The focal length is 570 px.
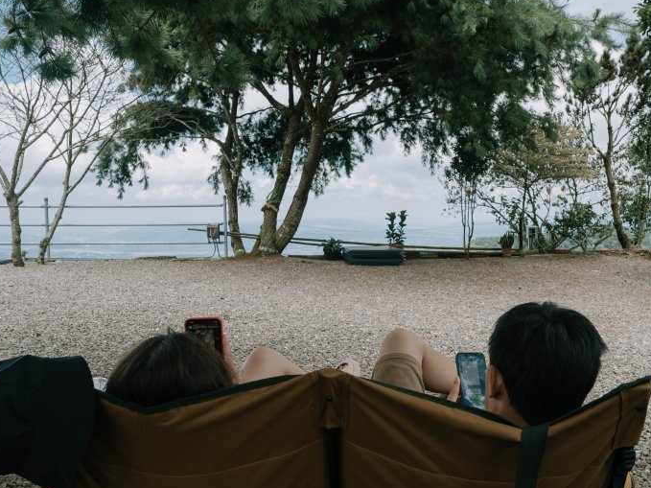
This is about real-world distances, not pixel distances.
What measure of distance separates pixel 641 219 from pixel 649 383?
50.0 feet

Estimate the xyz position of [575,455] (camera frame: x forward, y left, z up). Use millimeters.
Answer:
(1008, -465, -394)

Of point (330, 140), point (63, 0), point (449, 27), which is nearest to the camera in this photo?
point (63, 0)

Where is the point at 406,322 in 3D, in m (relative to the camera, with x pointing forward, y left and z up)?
(5.31, -0.78, -0.74)

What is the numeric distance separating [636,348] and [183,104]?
9428mm

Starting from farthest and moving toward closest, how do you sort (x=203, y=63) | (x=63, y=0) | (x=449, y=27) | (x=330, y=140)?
(x=330, y=140) > (x=449, y=27) > (x=203, y=63) > (x=63, y=0)

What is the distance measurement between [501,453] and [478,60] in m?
7.23

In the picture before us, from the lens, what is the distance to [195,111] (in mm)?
11539

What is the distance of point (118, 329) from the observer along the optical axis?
16.5 feet

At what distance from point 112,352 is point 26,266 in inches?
272

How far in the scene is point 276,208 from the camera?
1124cm

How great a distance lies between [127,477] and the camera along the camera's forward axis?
1132 mm

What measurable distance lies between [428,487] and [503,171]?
12383 mm

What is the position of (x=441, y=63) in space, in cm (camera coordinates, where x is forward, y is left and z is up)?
(808, -167, 259)

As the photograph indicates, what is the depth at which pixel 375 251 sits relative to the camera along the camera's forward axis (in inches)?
398

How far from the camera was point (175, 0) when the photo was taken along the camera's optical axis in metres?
3.82

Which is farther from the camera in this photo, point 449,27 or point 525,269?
point 525,269

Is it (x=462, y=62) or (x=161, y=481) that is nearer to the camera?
(x=161, y=481)

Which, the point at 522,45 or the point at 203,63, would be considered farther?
the point at 522,45

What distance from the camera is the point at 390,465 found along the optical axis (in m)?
1.09

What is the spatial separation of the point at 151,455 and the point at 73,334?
13.5 ft

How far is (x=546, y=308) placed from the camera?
115cm

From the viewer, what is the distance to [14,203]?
998 centimetres
